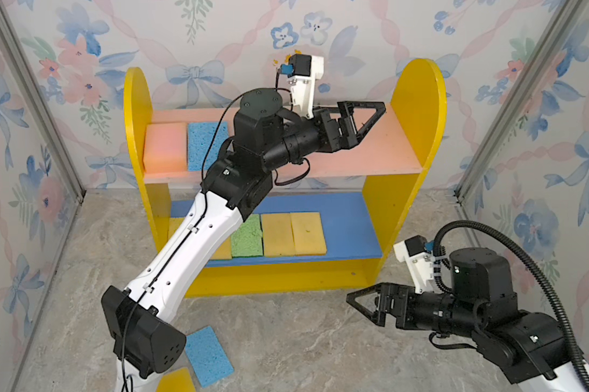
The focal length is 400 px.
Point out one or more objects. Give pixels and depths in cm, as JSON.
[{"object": "pink orange sponge", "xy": [167, 143], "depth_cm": 70.5}, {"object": "small yellow sponge", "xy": [308, 235], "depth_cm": 92.2}, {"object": "pale yellow sponge underneath", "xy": [278, 238], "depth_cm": 91.7}]
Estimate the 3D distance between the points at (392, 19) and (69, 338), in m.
1.026
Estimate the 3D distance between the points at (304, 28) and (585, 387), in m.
0.817
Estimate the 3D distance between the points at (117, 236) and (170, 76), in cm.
45.3
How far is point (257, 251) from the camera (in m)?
0.895
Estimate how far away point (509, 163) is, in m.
1.065
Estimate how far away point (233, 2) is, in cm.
86.0
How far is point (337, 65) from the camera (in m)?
0.961
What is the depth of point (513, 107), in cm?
100.3
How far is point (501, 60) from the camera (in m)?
0.949
